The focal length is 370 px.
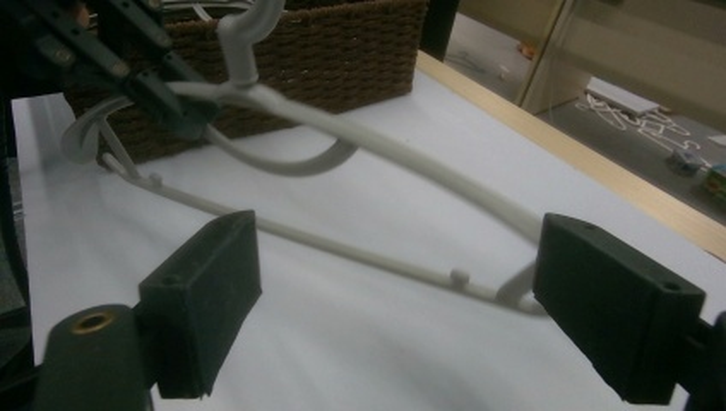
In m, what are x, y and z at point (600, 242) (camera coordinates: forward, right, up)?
(0.082, 0.053, -0.008)

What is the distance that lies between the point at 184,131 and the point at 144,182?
0.513ft

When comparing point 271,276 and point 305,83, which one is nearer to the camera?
point 271,276

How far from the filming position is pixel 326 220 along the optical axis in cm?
32.9

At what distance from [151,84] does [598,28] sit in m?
1.736

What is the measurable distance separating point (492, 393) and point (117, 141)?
0.360 m

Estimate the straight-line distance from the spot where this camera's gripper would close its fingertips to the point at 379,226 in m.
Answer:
0.217

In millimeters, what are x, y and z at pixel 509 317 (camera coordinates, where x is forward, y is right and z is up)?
(275, 109, -83)

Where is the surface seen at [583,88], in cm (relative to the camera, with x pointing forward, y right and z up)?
(207.1, 123.6, 65.7)

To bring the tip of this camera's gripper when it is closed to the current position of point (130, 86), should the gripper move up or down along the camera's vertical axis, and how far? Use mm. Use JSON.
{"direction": "up", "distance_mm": 70}

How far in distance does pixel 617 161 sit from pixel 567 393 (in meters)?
1.790

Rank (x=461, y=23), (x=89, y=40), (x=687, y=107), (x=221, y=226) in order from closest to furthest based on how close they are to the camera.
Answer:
(x=221, y=226)
(x=89, y=40)
(x=687, y=107)
(x=461, y=23)

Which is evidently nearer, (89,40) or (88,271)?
(89,40)

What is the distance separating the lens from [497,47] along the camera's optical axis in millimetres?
2287

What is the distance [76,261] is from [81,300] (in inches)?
1.47

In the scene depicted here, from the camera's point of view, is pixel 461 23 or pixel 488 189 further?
pixel 461 23

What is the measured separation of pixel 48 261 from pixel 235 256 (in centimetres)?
27.8

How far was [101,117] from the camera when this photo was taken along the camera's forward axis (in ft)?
0.976

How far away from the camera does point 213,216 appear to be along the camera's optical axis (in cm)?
32.0

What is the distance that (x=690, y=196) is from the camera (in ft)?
5.053

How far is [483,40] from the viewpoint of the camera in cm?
228.3

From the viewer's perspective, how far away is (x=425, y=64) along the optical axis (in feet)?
2.021

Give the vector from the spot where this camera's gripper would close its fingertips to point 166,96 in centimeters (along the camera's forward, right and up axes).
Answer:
(8.5, -11.3, 6.5)

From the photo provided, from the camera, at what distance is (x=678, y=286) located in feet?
0.216

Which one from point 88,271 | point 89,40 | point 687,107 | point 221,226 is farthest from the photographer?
point 687,107

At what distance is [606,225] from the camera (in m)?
0.357

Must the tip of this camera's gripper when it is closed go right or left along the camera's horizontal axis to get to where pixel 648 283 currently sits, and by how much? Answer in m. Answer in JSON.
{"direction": "right", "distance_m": 0.044}
